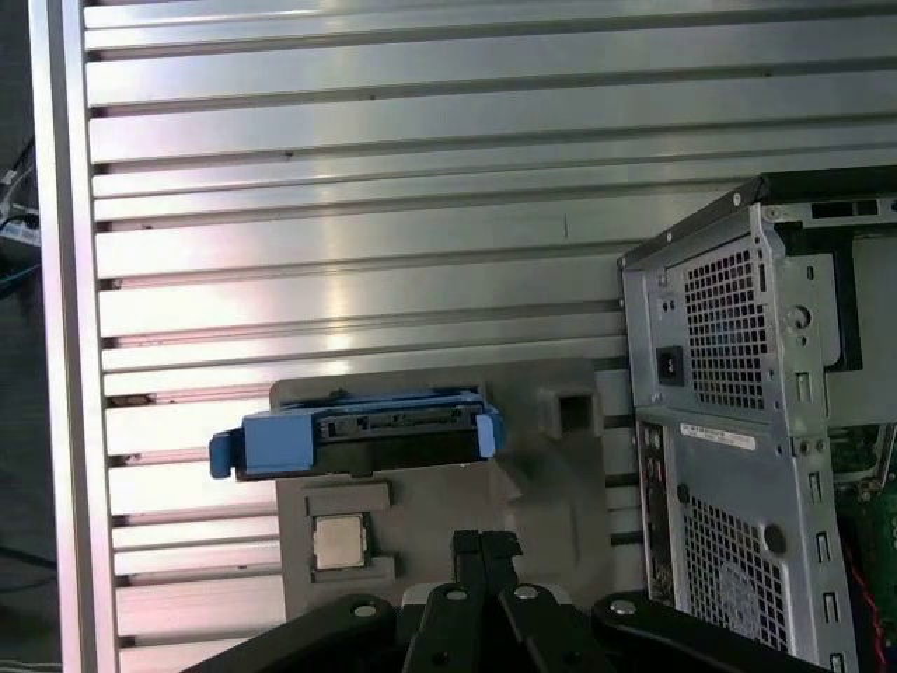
Is the small square silver chip at x=338, y=539 slimmer than 5 cm?
(A) No (B) Yes
(B) Yes

Relative to the small square silver chip at x=338, y=539, is the disk at x=372, y=428 up or down in the image?
(A) down (B) up
(B) up

Which way does the disk at x=372, y=428 need to move relative to the camera to reach the small square silver chip at x=338, y=539, farther or closer?
(A) farther (B) closer
(A) farther

